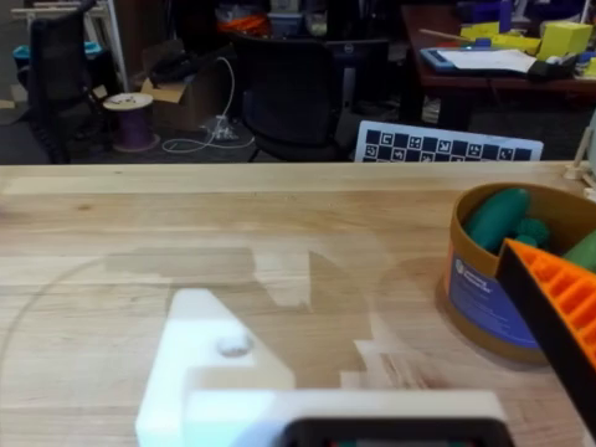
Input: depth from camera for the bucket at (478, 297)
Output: 0.35m
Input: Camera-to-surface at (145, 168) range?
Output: 0.67m
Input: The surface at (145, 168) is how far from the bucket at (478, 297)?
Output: 0.50m
